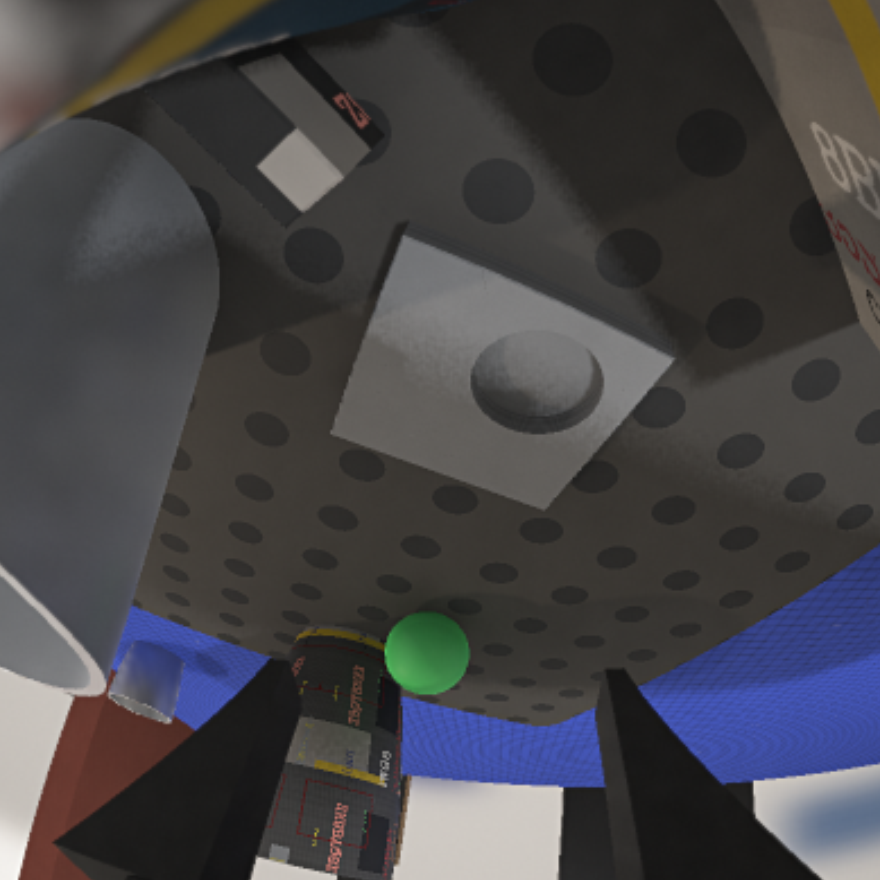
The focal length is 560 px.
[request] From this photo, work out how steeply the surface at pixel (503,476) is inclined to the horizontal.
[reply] 0°
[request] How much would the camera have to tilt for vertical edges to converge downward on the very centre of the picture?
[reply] 45°
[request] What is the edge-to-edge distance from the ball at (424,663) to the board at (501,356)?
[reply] 3.8 in
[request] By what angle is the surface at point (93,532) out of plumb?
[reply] 6°
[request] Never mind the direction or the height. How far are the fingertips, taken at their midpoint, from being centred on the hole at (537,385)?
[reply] 0.8 in
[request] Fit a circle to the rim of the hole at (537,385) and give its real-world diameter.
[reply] 1.5 in
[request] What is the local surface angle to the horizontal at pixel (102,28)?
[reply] 45°
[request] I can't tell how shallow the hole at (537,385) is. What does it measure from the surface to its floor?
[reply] 0.3 in
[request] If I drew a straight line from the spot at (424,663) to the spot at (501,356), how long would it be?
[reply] 6.2 in
